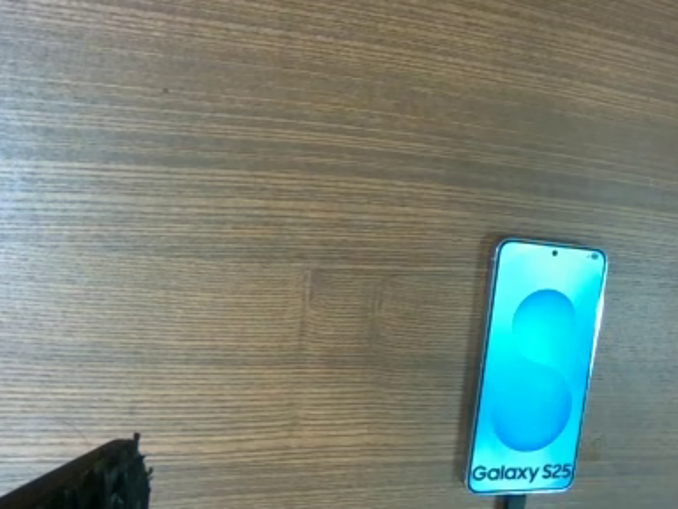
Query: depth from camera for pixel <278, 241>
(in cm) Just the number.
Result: 29.1
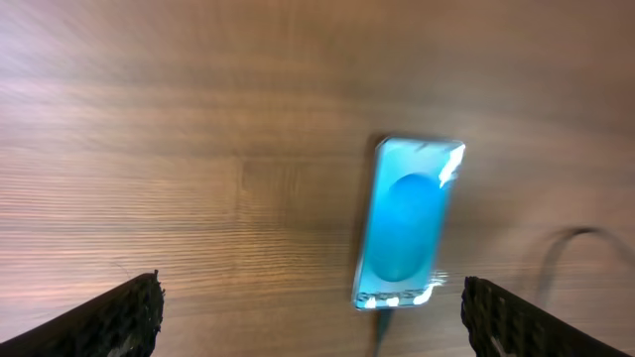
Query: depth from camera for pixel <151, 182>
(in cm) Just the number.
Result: 20.7
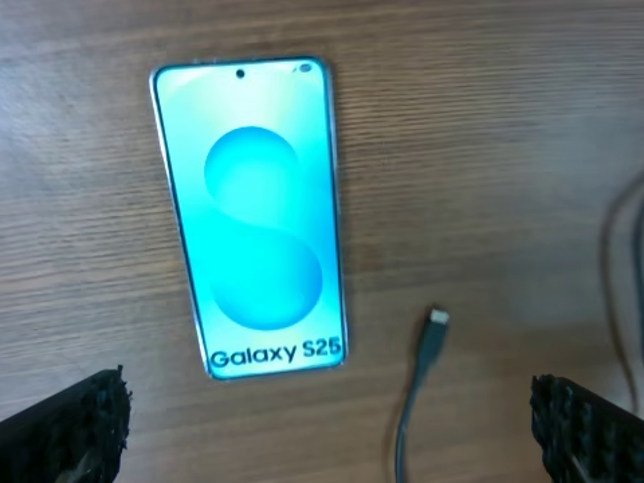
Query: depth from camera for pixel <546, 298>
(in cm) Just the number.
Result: 23.2
